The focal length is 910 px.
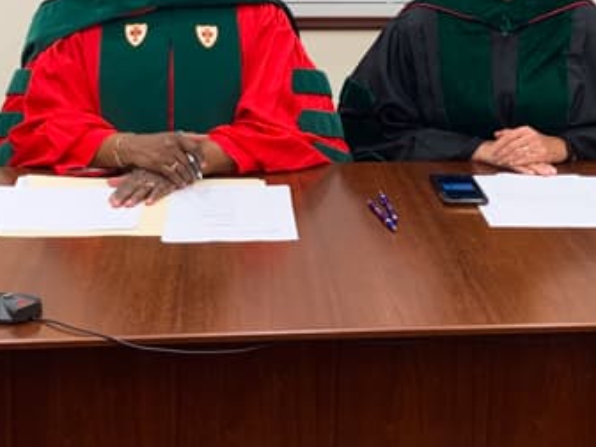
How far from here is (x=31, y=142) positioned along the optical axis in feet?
6.61

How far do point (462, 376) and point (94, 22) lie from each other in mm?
1202

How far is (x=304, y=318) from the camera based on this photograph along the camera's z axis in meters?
1.31

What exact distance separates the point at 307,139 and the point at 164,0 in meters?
0.49

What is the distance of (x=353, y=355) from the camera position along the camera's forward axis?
1.49 m

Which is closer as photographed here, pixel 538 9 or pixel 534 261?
pixel 534 261

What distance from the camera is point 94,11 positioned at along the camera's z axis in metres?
2.13

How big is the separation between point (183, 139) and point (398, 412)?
706mm

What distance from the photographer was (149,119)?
2156 millimetres

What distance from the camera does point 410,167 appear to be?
6.57 ft

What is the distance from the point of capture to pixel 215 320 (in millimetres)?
1304

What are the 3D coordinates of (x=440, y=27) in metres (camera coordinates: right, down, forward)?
(0.36, -0.50, 2.26)

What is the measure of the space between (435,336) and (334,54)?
212 centimetres

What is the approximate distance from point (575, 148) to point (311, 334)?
1173 mm

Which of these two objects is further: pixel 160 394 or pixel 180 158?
pixel 180 158

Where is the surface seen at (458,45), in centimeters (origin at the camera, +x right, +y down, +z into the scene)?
(41, -45, 225)

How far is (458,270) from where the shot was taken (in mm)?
1465

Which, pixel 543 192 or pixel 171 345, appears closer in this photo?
pixel 171 345

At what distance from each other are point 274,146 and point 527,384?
76cm

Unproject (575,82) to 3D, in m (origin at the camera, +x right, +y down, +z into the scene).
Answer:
(0.69, -0.35, 2.22)

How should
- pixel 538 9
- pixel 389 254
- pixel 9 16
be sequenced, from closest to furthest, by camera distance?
pixel 389 254, pixel 538 9, pixel 9 16

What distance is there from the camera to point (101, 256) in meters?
1.51

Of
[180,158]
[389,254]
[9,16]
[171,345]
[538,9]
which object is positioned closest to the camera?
[171,345]
